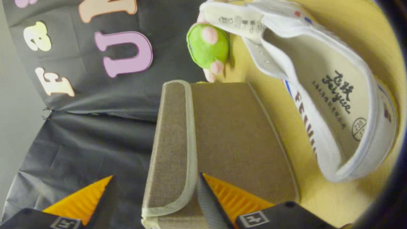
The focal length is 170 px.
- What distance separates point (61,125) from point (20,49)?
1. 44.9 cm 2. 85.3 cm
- 2.
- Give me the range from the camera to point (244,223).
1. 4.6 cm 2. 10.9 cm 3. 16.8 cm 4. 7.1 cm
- 4.
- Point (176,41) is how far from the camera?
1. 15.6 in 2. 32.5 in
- 2.
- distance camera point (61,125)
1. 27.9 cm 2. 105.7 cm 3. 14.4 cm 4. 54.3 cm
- 2.
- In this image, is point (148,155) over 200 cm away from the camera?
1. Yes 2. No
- 2.
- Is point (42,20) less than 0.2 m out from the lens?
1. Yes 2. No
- 2.
